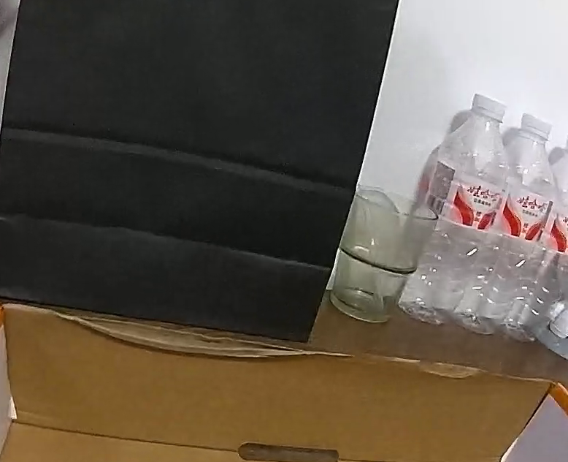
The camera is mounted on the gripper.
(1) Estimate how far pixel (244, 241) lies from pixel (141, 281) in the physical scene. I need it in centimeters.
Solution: Around 8.1 cm.
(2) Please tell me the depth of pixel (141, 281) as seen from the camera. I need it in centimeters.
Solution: Looks like 39.0 cm.
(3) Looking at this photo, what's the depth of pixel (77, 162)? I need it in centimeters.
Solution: I'd say 35.8 cm.
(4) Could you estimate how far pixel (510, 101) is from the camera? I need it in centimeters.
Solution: About 52.3 cm from the camera.
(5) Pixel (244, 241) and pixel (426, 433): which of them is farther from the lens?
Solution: Pixel (244, 241) lies farther out.
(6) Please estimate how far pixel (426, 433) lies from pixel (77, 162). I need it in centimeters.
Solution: Around 28.8 cm.
